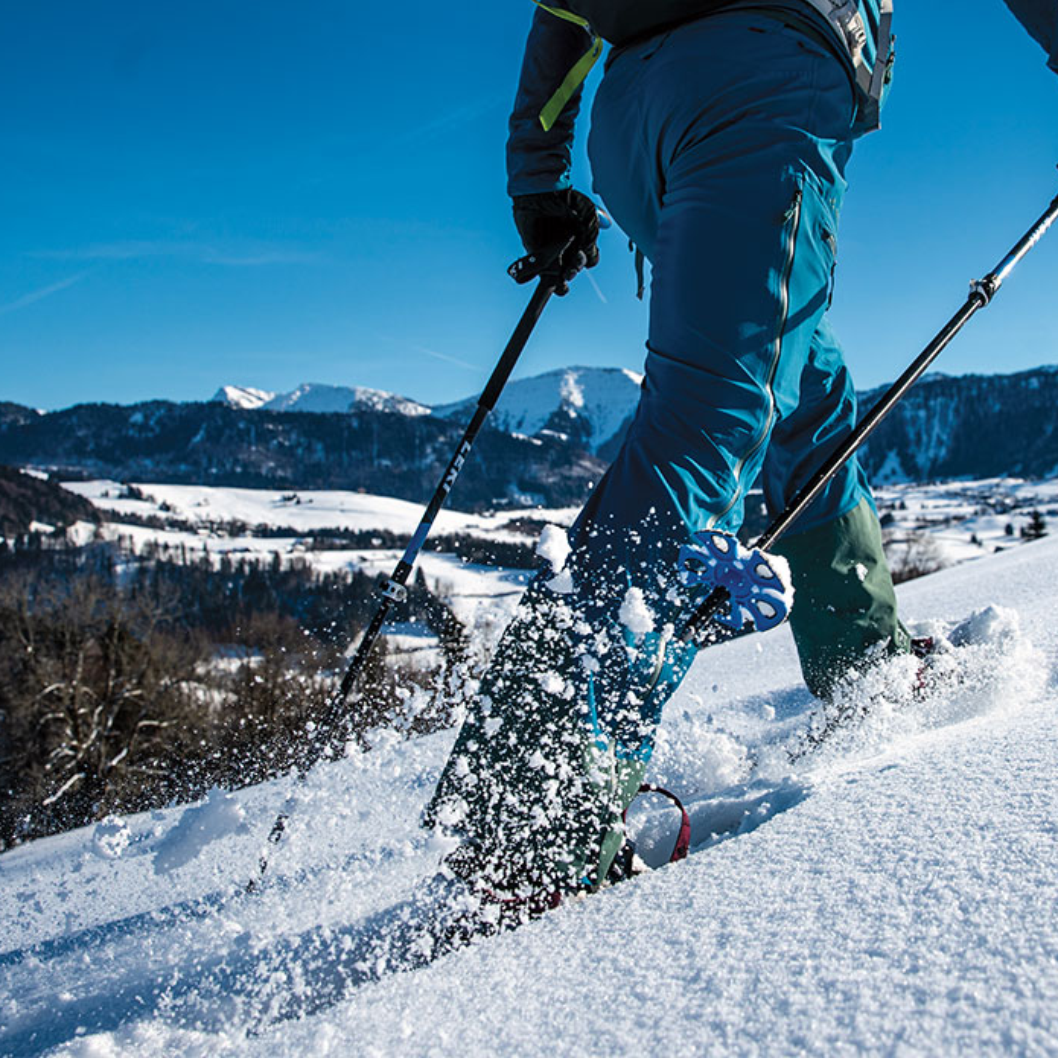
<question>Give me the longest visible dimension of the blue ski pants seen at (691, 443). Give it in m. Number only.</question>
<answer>0.9</answer>
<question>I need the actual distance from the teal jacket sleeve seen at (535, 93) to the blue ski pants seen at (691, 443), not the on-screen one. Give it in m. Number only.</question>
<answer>0.6</answer>
